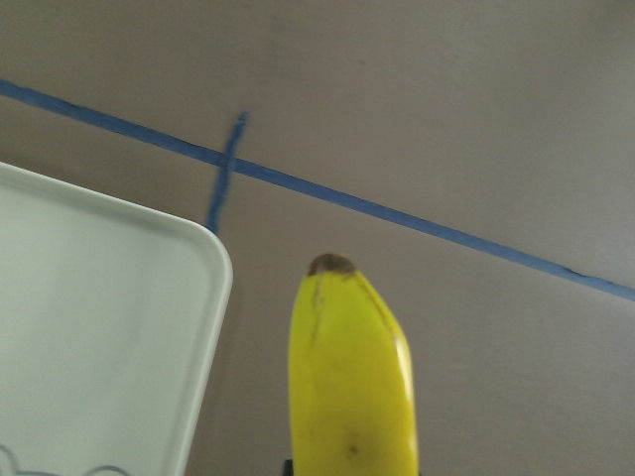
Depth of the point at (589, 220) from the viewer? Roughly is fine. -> That's 40cm.
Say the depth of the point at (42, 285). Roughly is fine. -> Its depth is about 28cm.
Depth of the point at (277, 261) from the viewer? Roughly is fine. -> I'd say 32cm.
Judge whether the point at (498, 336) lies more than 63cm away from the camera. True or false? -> false
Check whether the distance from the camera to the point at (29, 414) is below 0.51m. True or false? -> true
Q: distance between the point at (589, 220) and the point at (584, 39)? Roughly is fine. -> Roughly 17cm in a straight line.
